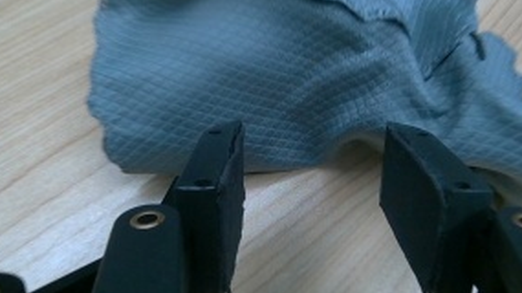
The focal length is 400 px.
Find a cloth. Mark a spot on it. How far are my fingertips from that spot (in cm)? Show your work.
Where the fingertips would meet: pixel (308, 158), depth ≈ 11.4 cm
Cloth: pixel (299, 57), depth ≈ 12.4 cm
Forward = object depth - fingertip depth = 12.4 - 11.4 = 1.0 cm
Right of the fingertips ≈ -0.2 cm
Down from the fingertips ≈ -3.1 cm
Total distance = sqrt(forward^2 + right^2 + down^2) = sqrt(1.0^2 + (-0.2)^2 + (-3.1)^2) = 3.3 cm
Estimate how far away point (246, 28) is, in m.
0.123
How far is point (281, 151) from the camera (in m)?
0.133
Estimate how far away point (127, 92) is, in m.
0.105
